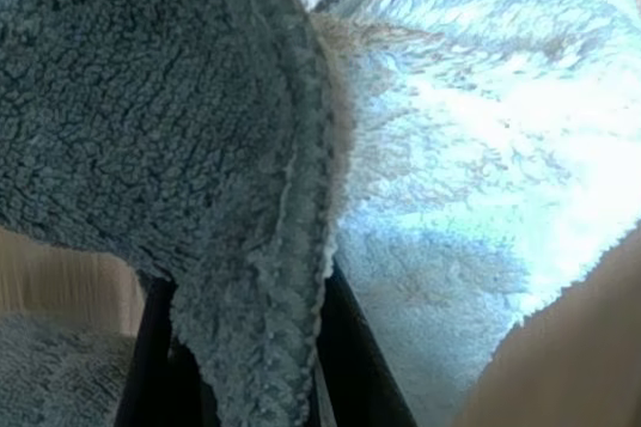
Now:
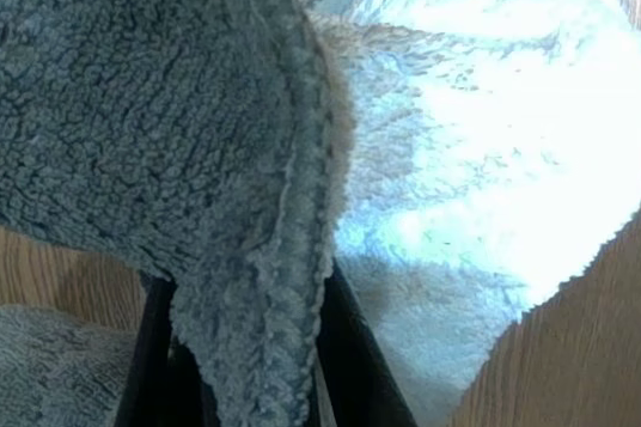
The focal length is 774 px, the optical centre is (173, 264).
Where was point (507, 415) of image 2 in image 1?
out of view
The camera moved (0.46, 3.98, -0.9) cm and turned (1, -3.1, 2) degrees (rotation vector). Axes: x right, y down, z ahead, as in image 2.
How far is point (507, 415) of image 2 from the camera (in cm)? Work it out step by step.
Same point in image 1: out of view, so can't triangulate
Depth by eye ≈ 51.8 cm
